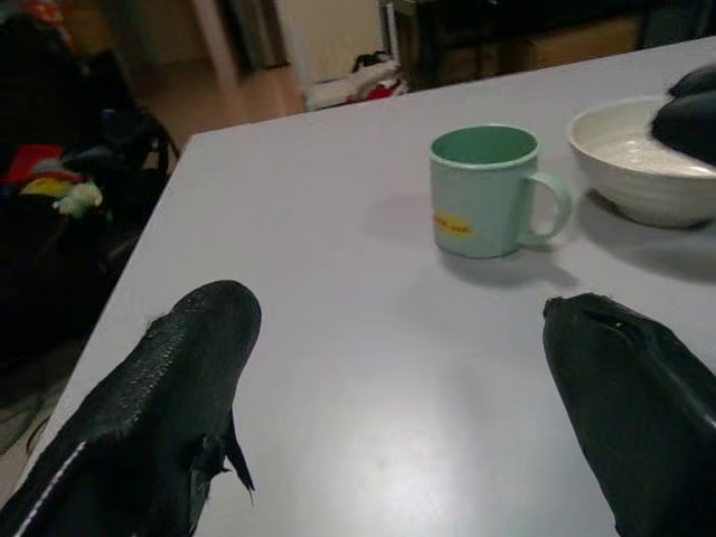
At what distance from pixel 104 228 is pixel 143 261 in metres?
0.81

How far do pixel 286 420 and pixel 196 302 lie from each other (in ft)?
0.61

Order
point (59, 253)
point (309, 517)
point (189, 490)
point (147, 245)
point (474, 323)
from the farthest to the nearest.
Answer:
point (59, 253) → point (147, 245) → point (474, 323) → point (309, 517) → point (189, 490)

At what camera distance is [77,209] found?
1.03 meters

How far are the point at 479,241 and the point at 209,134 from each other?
0.45m

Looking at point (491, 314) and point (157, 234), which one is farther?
point (157, 234)

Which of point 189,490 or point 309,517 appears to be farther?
point 309,517

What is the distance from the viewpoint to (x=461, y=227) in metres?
0.33

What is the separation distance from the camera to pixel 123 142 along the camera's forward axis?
1.11 metres

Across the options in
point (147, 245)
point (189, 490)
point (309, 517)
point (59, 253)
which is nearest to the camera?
point (189, 490)

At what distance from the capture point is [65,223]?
3.439 ft

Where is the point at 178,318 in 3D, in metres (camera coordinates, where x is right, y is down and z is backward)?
(-0.032, 0.008, -0.079)

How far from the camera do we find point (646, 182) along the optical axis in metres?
0.31

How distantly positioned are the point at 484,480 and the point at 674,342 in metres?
0.17

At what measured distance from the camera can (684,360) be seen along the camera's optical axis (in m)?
0.07

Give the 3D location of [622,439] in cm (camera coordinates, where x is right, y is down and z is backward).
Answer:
(4.2, 2.8, -7.4)

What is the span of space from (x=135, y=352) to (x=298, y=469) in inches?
7.18

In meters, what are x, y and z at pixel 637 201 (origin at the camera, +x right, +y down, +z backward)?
(0.196, -0.048, -0.326)

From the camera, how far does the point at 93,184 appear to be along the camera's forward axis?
3.436 feet

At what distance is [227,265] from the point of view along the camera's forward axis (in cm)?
37.6

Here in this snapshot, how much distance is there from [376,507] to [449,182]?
0.674ft

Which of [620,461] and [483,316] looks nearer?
[620,461]

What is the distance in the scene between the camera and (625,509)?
7.3cm
